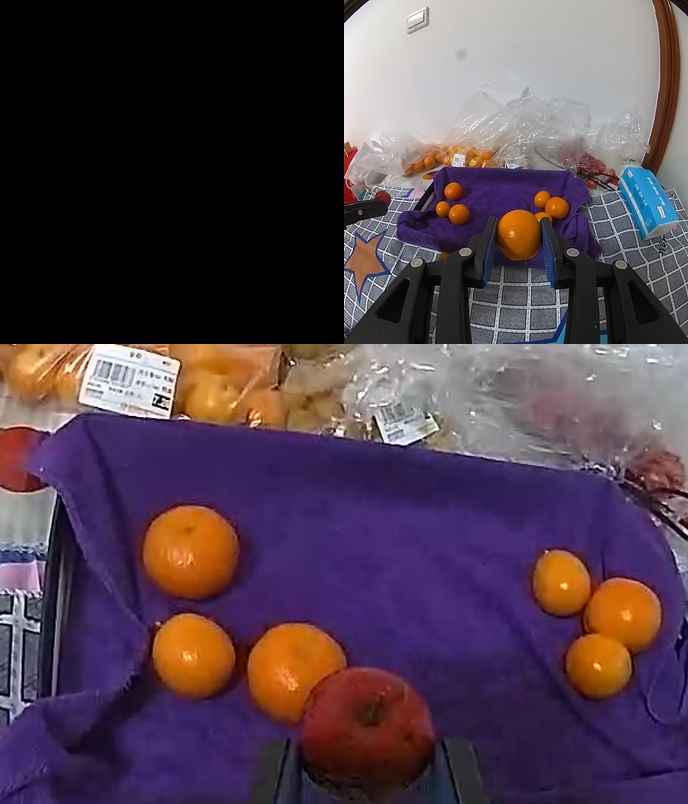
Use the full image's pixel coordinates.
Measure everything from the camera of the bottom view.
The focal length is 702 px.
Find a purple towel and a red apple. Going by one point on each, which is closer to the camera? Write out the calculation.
Purple towel: pixel (375, 519), depth ≈ 37.7 cm
Red apple: pixel (368, 729), depth ≈ 11.7 cm
Depths: 11.7 < 37.7
Answer: red apple
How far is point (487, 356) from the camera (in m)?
0.378
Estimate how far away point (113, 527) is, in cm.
29.8
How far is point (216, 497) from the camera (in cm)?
34.1
